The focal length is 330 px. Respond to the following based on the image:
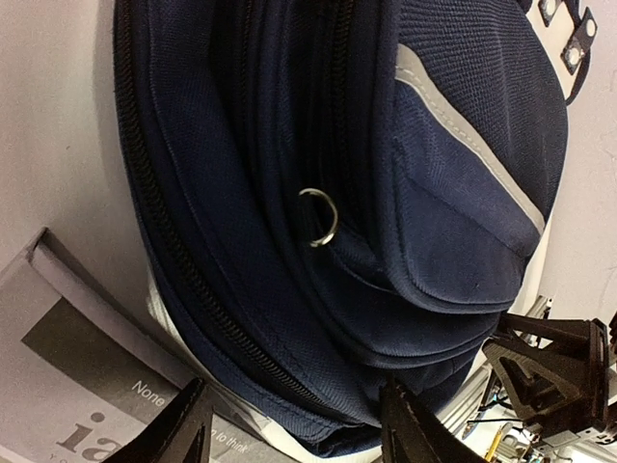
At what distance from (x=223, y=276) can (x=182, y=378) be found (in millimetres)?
69

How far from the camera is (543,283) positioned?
54.1 centimetres

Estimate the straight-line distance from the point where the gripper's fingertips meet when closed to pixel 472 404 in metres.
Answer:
0.436

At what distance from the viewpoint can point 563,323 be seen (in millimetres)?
185

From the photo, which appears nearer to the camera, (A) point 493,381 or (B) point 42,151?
(B) point 42,151

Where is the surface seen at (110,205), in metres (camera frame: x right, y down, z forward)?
(-0.066, -0.007, 0.101)

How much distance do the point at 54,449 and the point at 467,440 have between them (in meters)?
0.594

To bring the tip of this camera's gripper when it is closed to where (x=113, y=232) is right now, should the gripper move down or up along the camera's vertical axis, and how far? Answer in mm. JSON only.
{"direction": "up", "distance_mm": 49}

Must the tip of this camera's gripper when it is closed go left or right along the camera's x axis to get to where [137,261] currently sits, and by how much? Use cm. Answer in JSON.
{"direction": "left", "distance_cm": 6.0}

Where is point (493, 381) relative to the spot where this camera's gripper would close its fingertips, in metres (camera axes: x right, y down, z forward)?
(0.292, 0.185, 0.307)

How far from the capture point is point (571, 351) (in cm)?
17.9

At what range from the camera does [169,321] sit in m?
0.121

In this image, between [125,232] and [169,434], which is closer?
[169,434]

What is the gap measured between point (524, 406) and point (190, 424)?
23.7 cm

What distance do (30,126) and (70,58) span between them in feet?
0.087

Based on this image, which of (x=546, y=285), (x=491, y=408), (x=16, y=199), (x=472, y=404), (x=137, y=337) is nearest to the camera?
(x=16, y=199)

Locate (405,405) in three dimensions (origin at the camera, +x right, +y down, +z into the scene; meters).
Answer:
(0.027, 0.047, 0.074)

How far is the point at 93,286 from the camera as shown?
0.333ft

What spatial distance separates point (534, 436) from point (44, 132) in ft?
1.103

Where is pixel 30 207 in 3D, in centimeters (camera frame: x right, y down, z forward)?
(-9.0, -0.6, 8.4)

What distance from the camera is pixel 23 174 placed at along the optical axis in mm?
81

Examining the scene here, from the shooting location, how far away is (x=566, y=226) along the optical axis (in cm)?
48.6

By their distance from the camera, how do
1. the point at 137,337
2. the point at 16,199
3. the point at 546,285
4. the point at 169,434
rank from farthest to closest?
the point at 546,285 > the point at 137,337 > the point at 16,199 > the point at 169,434

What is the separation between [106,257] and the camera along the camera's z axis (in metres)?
0.103

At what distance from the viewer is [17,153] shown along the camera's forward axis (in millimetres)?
78

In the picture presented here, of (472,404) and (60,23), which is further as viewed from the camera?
(472,404)
